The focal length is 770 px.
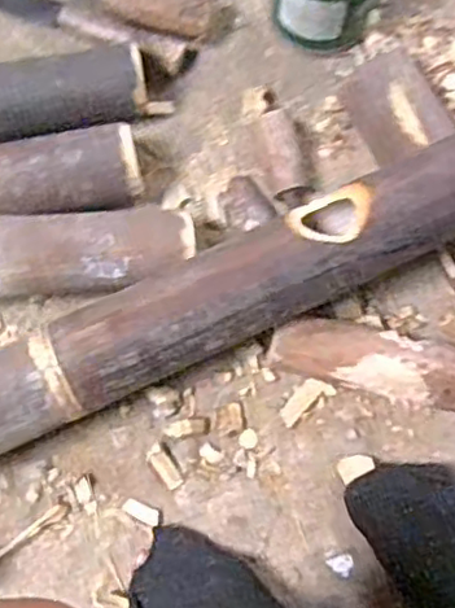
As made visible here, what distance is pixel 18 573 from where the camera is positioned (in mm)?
658

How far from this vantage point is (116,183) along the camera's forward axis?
0.669 meters

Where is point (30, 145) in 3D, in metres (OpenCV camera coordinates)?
(-0.169, -0.136, 0.654)

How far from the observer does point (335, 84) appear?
76.5cm

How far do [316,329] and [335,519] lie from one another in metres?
0.165

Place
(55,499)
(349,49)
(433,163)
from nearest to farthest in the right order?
(433,163) < (55,499) < (349,49)

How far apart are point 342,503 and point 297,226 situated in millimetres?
246

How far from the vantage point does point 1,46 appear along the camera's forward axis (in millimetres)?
756

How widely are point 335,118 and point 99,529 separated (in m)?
0.444

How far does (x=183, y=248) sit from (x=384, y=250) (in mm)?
169

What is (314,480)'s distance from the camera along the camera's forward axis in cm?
68.6

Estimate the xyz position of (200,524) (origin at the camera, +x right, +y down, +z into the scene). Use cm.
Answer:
(-2.4, 19.0, 67.4)

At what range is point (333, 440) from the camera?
27.41 inches

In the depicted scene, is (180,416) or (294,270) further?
(180,416)

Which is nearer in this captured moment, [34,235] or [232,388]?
[34,235]

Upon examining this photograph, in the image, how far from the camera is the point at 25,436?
2.019 ft

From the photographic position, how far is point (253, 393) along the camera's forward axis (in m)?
0.700

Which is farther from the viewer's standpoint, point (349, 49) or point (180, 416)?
point (349, 49)

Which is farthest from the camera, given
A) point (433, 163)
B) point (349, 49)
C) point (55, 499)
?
point (349, 49)

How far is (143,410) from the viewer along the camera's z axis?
687mm

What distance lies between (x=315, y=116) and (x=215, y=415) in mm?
309

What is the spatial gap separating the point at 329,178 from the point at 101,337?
0.287 metres

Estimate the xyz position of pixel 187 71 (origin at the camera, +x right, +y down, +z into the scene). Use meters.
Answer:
(-0.040, -0.230, 0.756)
